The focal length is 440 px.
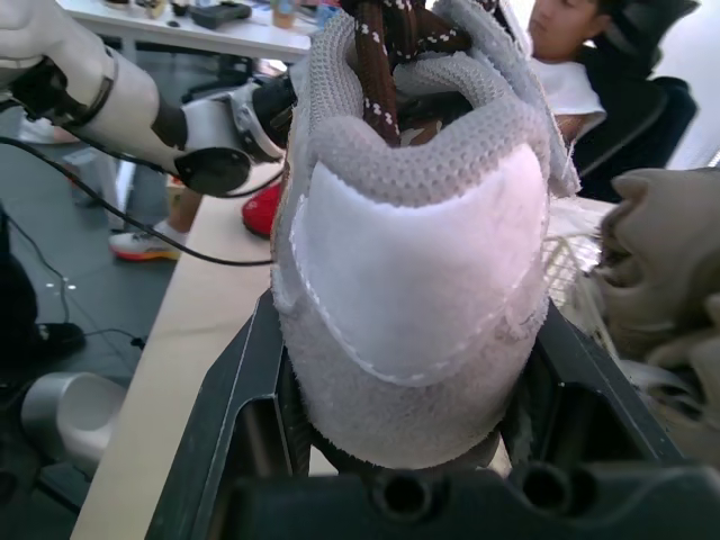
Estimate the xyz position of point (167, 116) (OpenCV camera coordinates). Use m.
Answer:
(-0.150, -0.121, 0.347)

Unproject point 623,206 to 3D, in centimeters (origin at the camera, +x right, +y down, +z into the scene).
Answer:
(13.5, -3.2, 22.1)

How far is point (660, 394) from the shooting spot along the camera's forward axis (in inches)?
8.15

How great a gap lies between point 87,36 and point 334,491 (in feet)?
1.17

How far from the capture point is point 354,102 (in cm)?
6.7

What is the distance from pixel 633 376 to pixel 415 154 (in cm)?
22.4

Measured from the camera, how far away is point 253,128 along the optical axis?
362 millimetres

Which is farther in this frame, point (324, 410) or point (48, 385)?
point (48, 385)

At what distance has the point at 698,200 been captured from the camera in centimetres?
18.6

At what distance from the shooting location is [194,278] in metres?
0.47

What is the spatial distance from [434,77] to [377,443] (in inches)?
2.36

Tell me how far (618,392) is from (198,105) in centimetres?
38.8

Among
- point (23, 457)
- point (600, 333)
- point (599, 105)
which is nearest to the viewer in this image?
point (600, 333)

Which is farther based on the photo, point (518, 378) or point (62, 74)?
point (62, 74)

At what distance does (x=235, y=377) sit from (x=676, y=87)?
1.11 m

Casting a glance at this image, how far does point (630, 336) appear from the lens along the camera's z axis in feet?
0.79

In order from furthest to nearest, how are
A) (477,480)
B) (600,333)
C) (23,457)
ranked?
(23,457) > (600,333) > (477,480)

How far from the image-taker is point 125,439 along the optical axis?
341 mm

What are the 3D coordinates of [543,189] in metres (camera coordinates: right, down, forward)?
(0.026, -0.011, 0.060)

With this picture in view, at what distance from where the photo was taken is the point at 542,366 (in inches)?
2.58

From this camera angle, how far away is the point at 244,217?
20.74 inches

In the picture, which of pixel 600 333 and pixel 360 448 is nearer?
pixel 360 448
